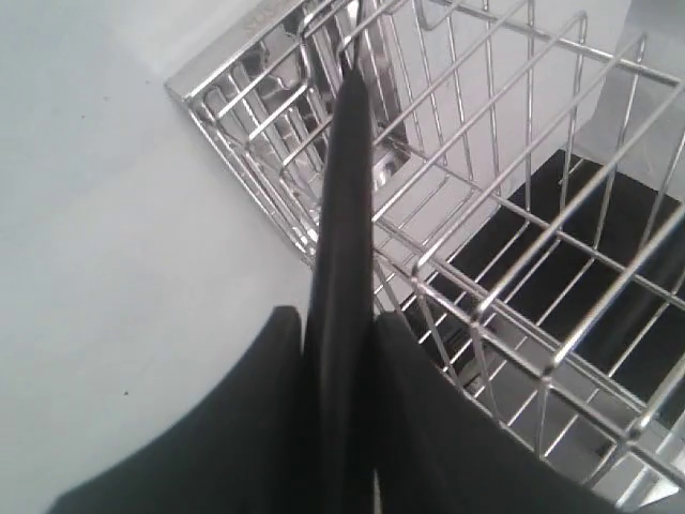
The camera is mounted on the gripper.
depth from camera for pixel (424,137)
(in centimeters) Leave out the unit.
34.6
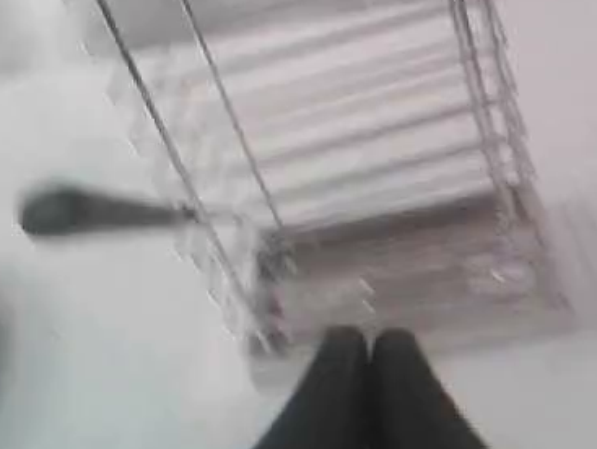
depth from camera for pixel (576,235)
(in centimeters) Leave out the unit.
41.2
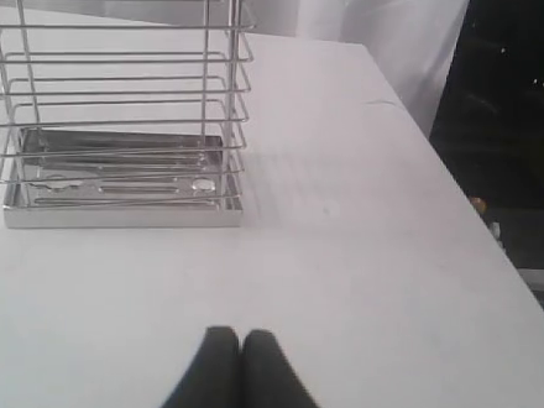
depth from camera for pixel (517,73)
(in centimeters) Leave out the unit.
157.0
